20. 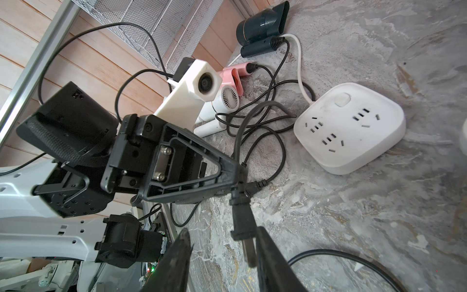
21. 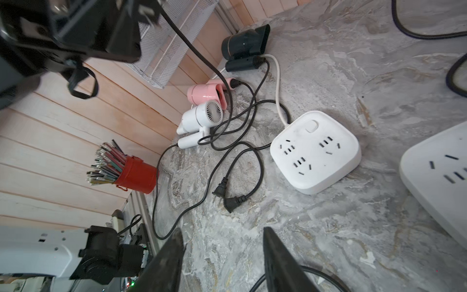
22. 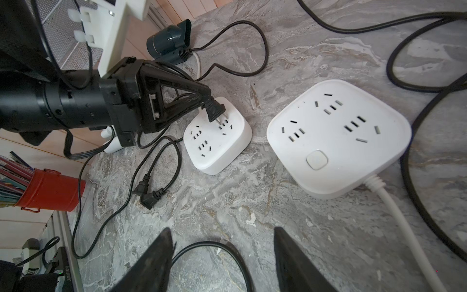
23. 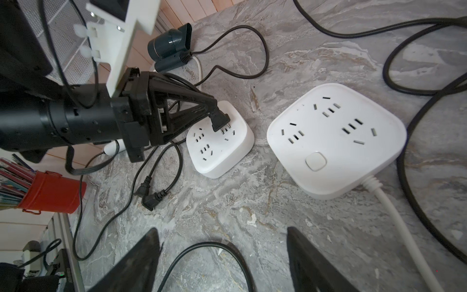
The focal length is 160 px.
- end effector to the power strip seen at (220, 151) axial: 14 cm
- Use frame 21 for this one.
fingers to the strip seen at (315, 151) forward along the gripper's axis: 13 cm
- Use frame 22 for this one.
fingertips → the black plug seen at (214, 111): 16 cm
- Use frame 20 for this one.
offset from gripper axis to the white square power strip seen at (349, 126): right: 15 cm, up: 2 cm
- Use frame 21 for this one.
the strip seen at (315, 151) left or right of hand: right
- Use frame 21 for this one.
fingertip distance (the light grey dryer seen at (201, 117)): 36 cm
